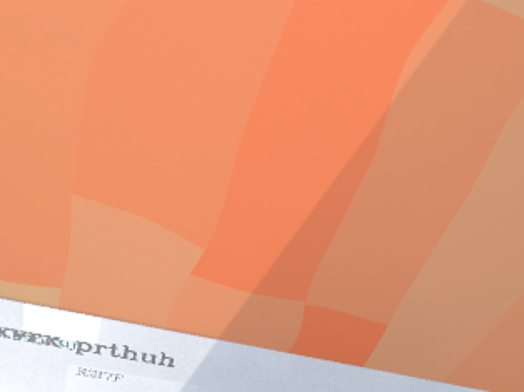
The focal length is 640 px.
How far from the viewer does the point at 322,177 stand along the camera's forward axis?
0.342 feet

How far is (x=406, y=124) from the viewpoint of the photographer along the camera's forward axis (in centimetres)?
9.8

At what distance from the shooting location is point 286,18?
0.090 meters

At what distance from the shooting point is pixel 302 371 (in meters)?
0.130
